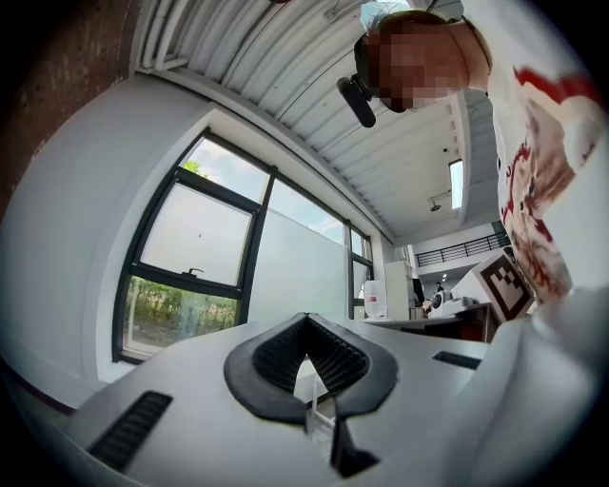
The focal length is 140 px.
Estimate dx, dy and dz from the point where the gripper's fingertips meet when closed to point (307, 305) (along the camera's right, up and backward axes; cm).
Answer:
(2.8, -72.2, -155.2)

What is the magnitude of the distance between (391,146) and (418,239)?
10.282ft

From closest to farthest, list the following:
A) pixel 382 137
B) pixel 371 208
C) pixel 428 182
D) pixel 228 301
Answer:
pixel 228 301 < pixel 382 137 < pixel 428 182 < pixel 371 208

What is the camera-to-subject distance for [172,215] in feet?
2.884

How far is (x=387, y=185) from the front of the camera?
2300 mm

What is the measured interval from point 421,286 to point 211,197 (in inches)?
212.06

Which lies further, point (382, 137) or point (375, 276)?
point (375, 276)

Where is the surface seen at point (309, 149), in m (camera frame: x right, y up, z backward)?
(0.064, 1.220, -1.694)

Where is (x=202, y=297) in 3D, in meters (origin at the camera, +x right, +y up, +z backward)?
(-0.810, -0.434, -0.951)

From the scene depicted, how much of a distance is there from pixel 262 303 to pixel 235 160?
5.223 ft

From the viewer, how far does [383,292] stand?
1661 mm

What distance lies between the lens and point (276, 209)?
169.3 centimetres

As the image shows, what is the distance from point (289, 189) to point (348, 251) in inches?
58.87

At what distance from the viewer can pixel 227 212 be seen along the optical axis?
4.041ft

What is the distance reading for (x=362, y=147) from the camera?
1.691 metres

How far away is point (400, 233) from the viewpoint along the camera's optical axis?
4014 millimetres

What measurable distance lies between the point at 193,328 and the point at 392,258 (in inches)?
177.89

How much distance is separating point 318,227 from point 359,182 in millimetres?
1113

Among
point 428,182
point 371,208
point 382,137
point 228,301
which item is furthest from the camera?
point 371,208

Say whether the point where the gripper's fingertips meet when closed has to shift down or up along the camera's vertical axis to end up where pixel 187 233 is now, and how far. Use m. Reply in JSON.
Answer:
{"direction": "up", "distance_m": 0.123}

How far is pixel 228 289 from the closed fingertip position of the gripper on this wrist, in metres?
1.166

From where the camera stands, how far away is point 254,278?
1.279 m

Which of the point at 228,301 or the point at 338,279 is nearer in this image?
the point at 228,301

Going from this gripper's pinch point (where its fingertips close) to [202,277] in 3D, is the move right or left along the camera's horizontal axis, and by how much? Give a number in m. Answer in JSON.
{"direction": "left", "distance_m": 0.797}

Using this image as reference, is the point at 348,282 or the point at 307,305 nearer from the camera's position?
the point at 307,305

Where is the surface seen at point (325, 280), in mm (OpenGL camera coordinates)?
(301, -543, -2006)

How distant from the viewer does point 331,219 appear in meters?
2.574
